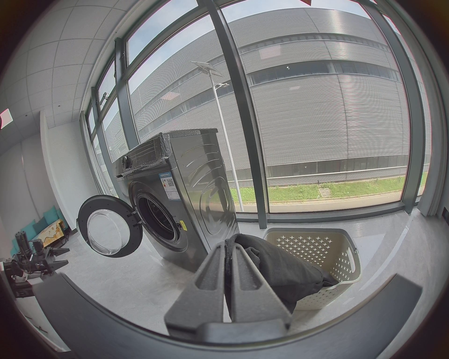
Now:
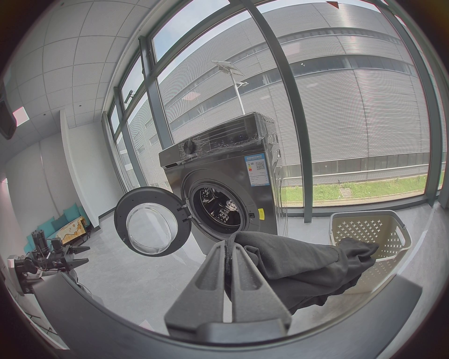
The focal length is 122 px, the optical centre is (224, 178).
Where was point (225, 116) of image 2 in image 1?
[183, 122]
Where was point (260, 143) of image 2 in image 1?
[165, 162]
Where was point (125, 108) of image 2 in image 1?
[101, 109]
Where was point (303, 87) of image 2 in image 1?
[255, 92]
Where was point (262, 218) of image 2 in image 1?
[185, 229]
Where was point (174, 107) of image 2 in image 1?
[141, 112]
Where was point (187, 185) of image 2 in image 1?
[132, 194]
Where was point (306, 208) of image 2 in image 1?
[259, 214]
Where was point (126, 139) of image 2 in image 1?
[101, 141]
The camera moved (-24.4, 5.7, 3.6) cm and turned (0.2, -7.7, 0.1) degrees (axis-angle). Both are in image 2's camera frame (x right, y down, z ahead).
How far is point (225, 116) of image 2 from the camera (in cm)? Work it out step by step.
Same point in image 1: (183, 122)
Lens distortion: too large to triangulate
Depth ≈ 104.0 cm
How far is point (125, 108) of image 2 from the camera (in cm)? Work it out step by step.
Same point in image 1: (101, 109)
Lens distortion: too large to triangulate
Depth ≈ 188.2 cm
